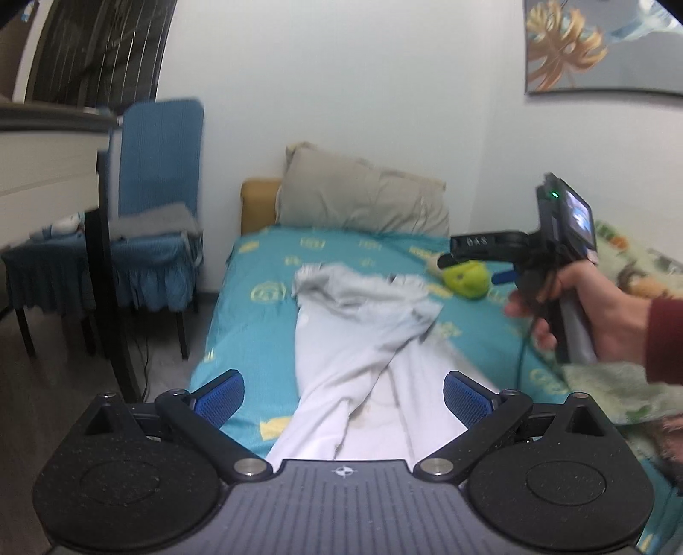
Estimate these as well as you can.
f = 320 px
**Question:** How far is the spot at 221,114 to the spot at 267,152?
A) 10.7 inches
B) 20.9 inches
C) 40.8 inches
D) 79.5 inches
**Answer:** A) 10.7 inches

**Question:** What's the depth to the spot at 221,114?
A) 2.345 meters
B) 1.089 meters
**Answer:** B) 1.089 meters

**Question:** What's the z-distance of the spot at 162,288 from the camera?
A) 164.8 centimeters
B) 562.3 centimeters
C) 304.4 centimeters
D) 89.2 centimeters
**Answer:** D) 89.2 centimeters

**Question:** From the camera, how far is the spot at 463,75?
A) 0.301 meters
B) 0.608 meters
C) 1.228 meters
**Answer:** C) 1.228 meters

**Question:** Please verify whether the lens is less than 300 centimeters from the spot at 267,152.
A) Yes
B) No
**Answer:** A) Yes

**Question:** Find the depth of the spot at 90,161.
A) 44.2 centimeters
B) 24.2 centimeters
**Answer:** A) 44.2 centimeters

